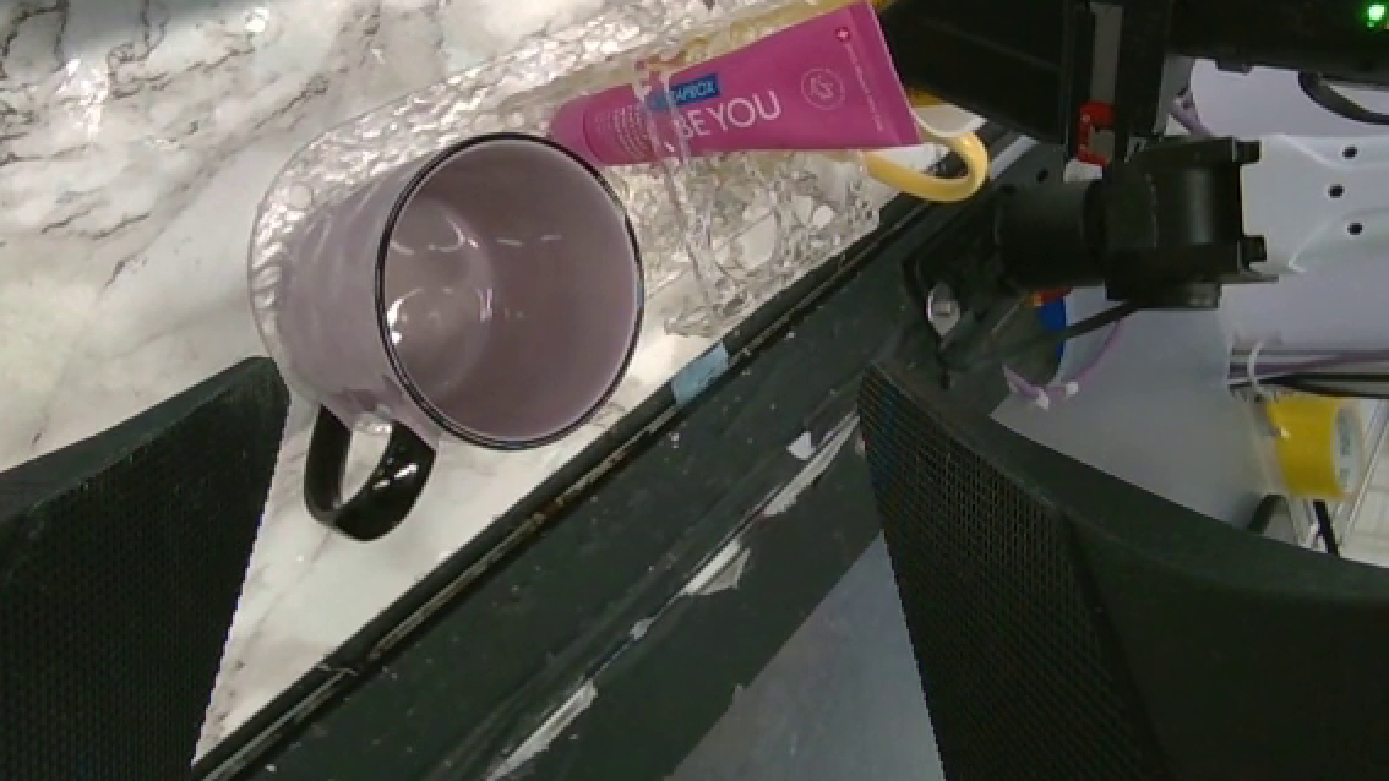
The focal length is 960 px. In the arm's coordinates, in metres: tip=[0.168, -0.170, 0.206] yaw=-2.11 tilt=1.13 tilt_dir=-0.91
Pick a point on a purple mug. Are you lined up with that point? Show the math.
Purple mug: at (461, 297)
Going straight down, the gripper lands at: (216, 384)
Offset right in the picture ≈ 0.081 m
Offset up in the picture ≈ 0.031 m
Picture right, in the arm's axes = (cos(yaw), sin(yaw)) = (cos(-2.11), sin(-2.11)) = (-0.513, -0.858)
Picture up, in the arm's axes = (-sin(yaw), cos(yaw)) = (0.858, -0.513)
Move = offset right × picture right + offset up × picture up = 0.081 × (-0.513, -0.858) + 0.031 × (0.858, -0.513) = (-0.015, -0.085) m
Target = tip + move = (0.168, -0.170) + (-0.015, -0.085) = (0.153, -0.255) m
Length of the move = √((-0.015)² + (-0.085)²) = 0.086 m
Lined up (within 0.02 m)? 0.086 ≥ 0.02, so no
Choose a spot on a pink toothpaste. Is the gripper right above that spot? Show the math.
Pink toothpaste: at (814, 84)
Going straight down, the gripper lands at: (216, 384)
Offset right in the picture ≈ 0.130 m
Offset up in the picture ≈ 0.088 m
Picture right, in the arm's axes = (cos(yaw), sin(yaw)) = (cos(-2.11), sin(-2.11)) = (-0.513, -0.858)
Picture up, in the arm's axes = (-sin(yaw), cos(yaw)) = (0.858, -0.513)
Move = offset right × picture right + offset up × picture up = 0.130 × (-0.513, -0.858) + 0.088 × (0.858, -0.513) = (0.009, -0.157) m
Target = tip + move = (0.168, -0.170) + (0.009, -0.157) = (0.177, -0.327) m
Length of the move = √(0.009² + (-0.157)²) = 0.157 m
Lined up (within 0.02 m)? 0.157 ≥ 0.02, so no
